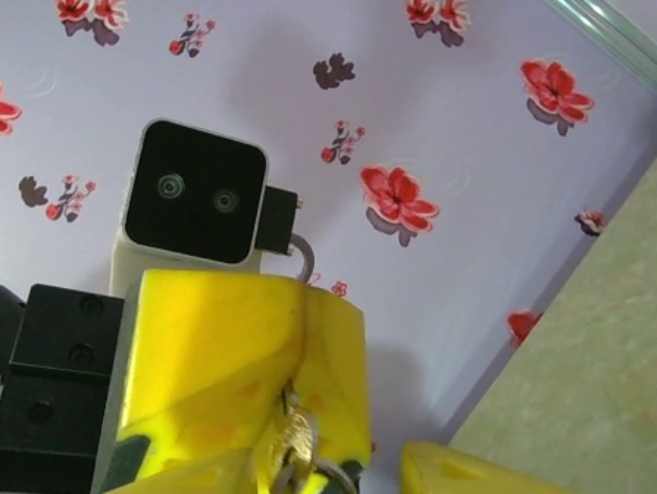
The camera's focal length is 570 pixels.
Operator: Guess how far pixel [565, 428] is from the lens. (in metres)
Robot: 0.503 metres
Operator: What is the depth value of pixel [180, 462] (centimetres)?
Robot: 10.1 centimetres
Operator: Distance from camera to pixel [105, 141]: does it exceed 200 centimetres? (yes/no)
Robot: no
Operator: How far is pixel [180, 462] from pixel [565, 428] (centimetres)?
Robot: 48.1 centimetres
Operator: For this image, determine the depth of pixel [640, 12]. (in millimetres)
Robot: 776 millimetres
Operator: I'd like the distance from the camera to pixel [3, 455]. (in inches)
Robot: 5.7 inches
